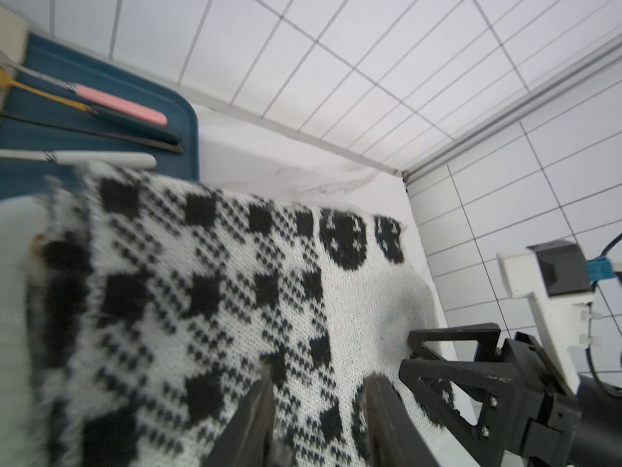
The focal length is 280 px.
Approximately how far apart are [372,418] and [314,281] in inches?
5.14

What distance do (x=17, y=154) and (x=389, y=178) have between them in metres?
0.647

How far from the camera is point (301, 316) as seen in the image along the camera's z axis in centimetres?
19.8

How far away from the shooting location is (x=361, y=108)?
53.3cm

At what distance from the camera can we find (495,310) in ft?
2.066

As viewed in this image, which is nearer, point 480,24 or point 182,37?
point 182,37

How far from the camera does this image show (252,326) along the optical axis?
0.170m

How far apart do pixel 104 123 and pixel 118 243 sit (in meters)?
0.241

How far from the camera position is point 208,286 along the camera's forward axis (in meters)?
0.155

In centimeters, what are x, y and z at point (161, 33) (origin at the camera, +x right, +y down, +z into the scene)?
(-18.4, -23.1, 33.3)

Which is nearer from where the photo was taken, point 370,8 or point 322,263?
point 322,263

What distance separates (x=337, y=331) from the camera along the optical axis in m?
0.217

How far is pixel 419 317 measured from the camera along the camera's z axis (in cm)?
29.0

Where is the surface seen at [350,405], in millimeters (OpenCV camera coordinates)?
(28, 117, 205)

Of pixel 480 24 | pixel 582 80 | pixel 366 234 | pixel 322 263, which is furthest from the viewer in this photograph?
pixel 582 80

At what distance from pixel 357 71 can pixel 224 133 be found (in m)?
0.241

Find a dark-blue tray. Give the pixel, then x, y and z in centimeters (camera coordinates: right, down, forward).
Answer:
(177, 124), at (-17.3, -13.2, 35.3)

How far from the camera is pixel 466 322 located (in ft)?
2.201
